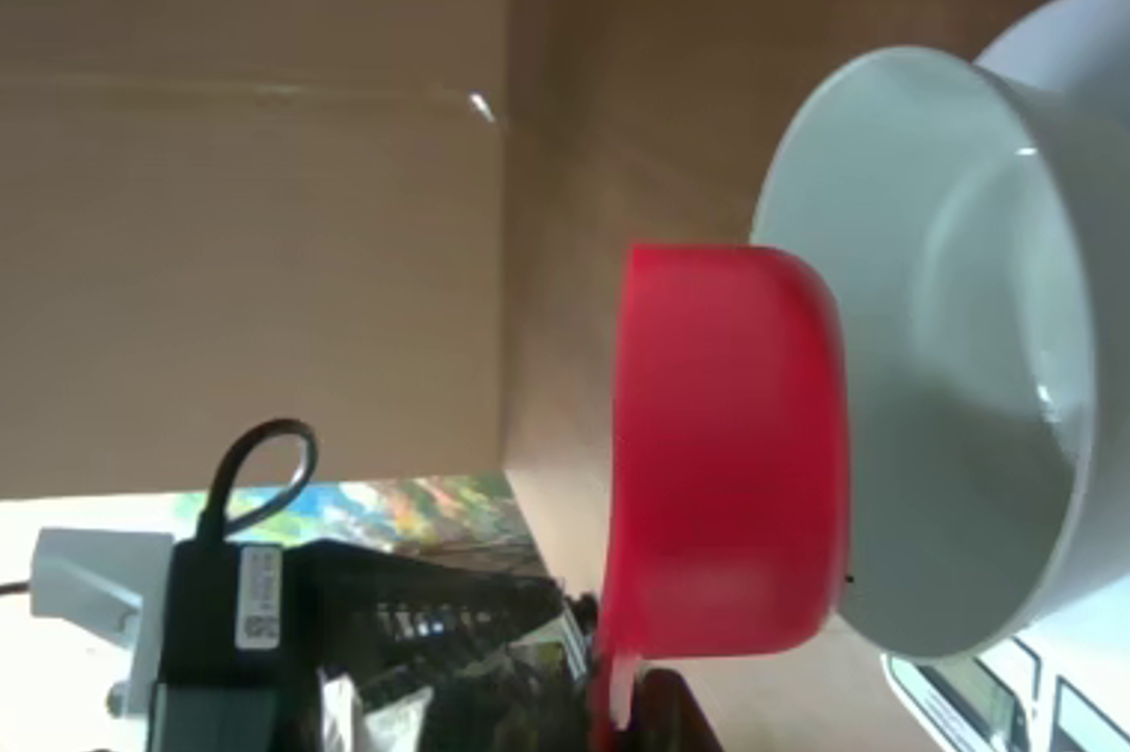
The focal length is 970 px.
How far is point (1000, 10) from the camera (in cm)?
27.7
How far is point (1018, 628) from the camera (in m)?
0.160
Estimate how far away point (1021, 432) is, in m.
0.220
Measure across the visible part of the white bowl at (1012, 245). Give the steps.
True size ≈ 9.4 cm
Opposite edges: (948, 56), (1076, 594)
Size in the image = √((1076 − 948)² + (594 − 56)²) = 553 px
